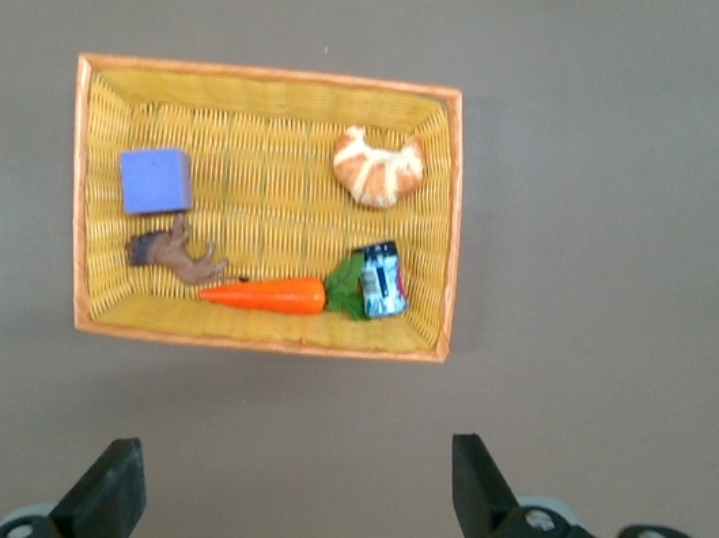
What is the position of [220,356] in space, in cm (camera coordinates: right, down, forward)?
(-16.1, 10.2, 60.7)

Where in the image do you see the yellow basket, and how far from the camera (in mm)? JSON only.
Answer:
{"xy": [265, 71], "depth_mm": 519}

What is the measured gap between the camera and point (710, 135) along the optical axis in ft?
2.058

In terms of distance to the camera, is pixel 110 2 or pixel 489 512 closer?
pixel 489 512

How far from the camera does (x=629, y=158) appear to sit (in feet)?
2.046

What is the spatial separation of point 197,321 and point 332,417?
194mm

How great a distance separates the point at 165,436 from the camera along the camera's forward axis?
60.9 cm

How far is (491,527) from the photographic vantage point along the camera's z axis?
0.117 m

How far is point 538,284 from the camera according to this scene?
0.628 metres

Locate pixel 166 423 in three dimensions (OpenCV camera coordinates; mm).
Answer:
(-226, 180, 608)

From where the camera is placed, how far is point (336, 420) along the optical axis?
0.623m

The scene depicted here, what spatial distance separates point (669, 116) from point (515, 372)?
351 millimetres

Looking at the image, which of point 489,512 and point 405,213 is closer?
point 489,512

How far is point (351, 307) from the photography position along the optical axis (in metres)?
0.590

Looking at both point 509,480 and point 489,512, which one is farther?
point 509,480

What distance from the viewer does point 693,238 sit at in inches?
25.06

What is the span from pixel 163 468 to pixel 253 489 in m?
0.108

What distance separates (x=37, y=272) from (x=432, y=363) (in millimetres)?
470
